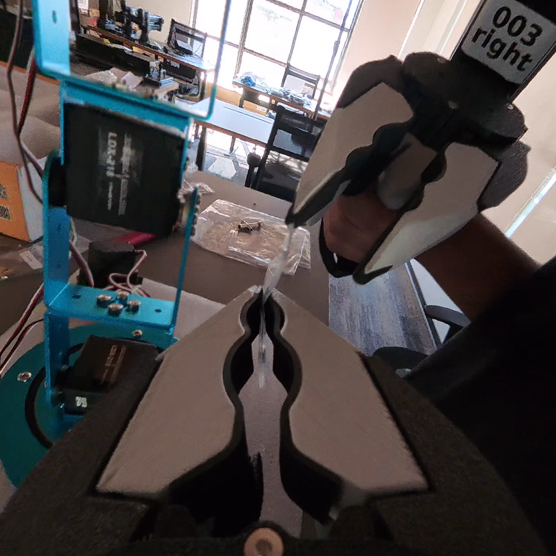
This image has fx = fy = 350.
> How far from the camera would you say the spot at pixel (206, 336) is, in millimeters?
The z-distance from the camera to the spot at pixel (206, 336) is 101 millimeters.
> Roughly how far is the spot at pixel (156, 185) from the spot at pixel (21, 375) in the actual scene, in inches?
distance from the spot at pixel (156, 185) to the spot at pixel (21, 375) is roughly 5.6 inches
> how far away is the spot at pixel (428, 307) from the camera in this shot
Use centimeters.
The depth of the spot at pixel (428, 307) is 142.4 centimeters.
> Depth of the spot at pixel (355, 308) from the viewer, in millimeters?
The distance from the camera to the spot at pixel (355, 308) is 2542 millimeters.
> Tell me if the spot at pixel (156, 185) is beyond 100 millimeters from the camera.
yes
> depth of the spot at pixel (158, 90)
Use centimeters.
Measured from the camera, the spot at pixel (158, 90) is 260.6 centimeters away.
